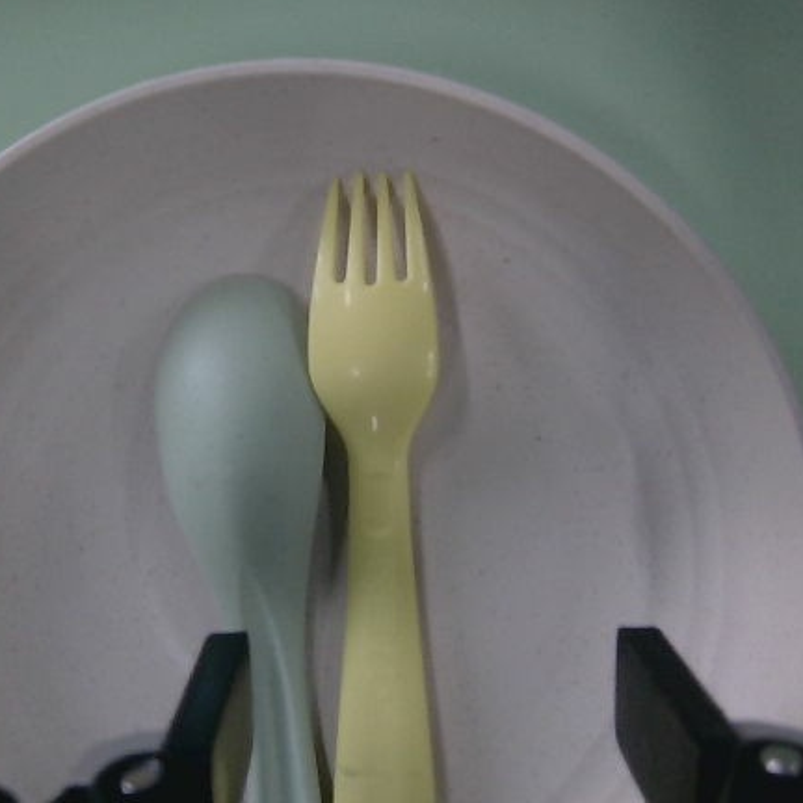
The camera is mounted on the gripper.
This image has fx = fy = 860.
Operator: To have a horizontal scan of the image reach the fork at (378, 469) before the grey-green spoon at (242, 450), should it begin at the right or left edge? Return JSON.
Robot: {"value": "right"}
Operator: If I drag the fork at (378, 469) straight toward the grey-green spoon at (242, 450), which way does it move in the image, right or left? Return JSON.
Robot: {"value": "left"}
